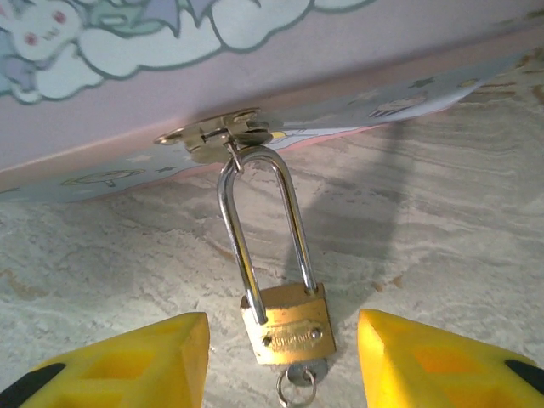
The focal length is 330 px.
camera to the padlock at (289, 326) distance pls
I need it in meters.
approx. 0.114 meters

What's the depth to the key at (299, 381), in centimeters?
approx. 13.1 centimeters

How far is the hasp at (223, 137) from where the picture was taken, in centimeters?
approx. 7.9 centimeters

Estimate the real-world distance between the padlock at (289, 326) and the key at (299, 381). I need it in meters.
approx. 0.033 meters

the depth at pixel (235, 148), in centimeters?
approx. 8.7 centimeters

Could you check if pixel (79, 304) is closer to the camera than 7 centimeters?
no

